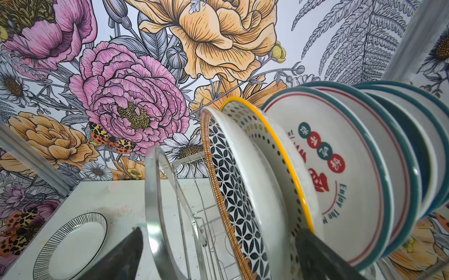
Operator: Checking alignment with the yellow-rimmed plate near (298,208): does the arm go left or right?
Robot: right
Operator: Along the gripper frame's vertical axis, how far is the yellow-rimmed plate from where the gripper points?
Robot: 1.5 centimetres up
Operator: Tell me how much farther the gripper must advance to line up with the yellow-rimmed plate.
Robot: about 0.7 centimetres
